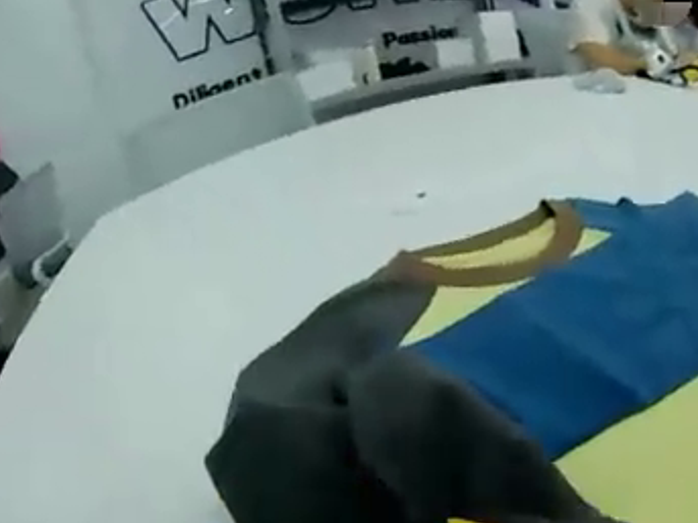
What depth does the camera see the dark grey sleeve @ (365, 456) at? Use inches. Digits only.
Answer: 4.7
What depth would a depth sensor at the camera report for the spot at (552, 422)? Use inches. Digits only.
Answer: 5.7
Could you estimate how far the spot at (351, 481) is from the camera? Use inches. Digits only.
Answer: 4.8
